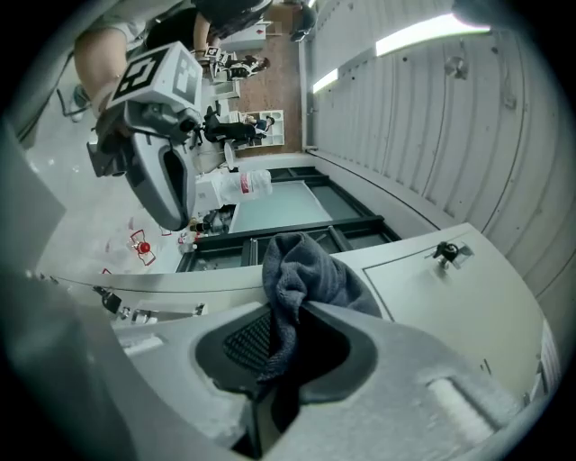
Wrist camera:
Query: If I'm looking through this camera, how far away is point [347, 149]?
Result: 246 cm.
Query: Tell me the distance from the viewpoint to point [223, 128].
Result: 186 cm.
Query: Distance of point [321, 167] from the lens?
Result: 324 cm.
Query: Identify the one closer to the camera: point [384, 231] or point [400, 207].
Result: Point [400, 207].
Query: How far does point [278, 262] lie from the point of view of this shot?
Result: 11 cm.
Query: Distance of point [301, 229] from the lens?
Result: 136 cm.
